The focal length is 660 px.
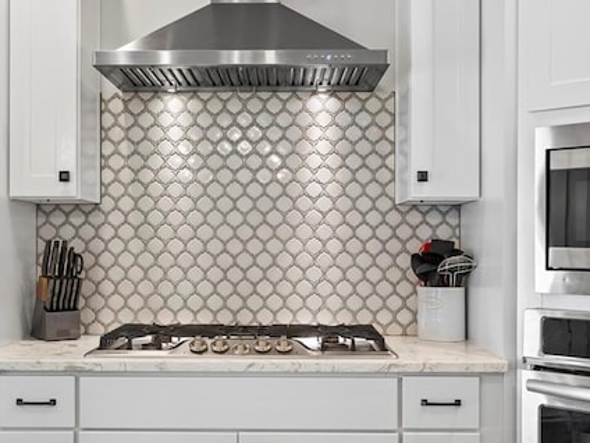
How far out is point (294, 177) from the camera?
8.70 feet

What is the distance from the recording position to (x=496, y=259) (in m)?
2.16

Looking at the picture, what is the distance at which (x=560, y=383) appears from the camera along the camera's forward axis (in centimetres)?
190

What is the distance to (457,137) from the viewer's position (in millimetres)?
2332

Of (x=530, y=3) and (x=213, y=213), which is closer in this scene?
(x=530, y=3)

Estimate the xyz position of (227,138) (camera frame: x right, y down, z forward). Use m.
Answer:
(-0.27, -0.33, 2.65)

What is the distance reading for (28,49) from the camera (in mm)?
2268

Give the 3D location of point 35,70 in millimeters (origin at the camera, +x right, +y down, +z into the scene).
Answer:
(-899, -523, 2269)

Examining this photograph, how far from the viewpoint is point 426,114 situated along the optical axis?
7.68 feet

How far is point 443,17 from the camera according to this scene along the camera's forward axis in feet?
7.70

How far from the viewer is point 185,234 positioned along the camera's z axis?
2628mm

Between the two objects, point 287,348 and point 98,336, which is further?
point 98,336

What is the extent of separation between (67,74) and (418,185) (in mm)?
1284

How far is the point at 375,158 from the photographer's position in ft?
8.73

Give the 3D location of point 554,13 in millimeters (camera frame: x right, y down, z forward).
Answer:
(747, -599, 1963)

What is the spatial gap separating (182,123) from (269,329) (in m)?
0.89

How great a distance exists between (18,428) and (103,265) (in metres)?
0.77

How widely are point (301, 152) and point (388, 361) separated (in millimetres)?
972

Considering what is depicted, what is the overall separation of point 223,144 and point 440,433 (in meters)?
1.35

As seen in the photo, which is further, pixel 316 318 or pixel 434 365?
pixel 316 318

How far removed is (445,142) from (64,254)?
56.5 inches
